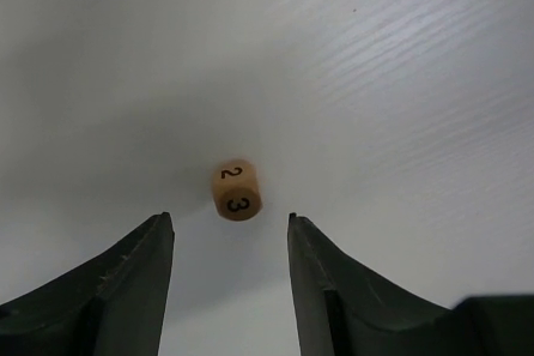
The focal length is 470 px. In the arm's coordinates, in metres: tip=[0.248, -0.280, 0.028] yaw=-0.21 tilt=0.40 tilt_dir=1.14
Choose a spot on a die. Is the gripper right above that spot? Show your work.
Die: pixel (237, 199)
Going straight down, the gripper lands at: (226, 207)
Gap right in the picture: about 0.004 m
Gap up in the picture: about 0.004 m
Picture right, in the arm's axes = (cos(yaw), sin(yaw)) = (cos(-0.21), sin(-0.21)) = (0.978, -0.208)
Picture up, in the arm's axes = (-sin(yaw), cos(yaw)) = (0.208, 0.978)
Move = gap right * picture right + gap up * picture up = 0.004 * (0.978, -0.208) + 0.004 * (0.208, 0.978) = (0.005, 0.003) m
Target = tip + move = (0.248, -0.280) + (0.005, 0.003) = (0.253, -0.277) m
Distance to move = sqrt(0.005^2 + 0.003^2) = 0.006 m
Lined up (within 0.02 m)? 0.006 < 0.02, so yes
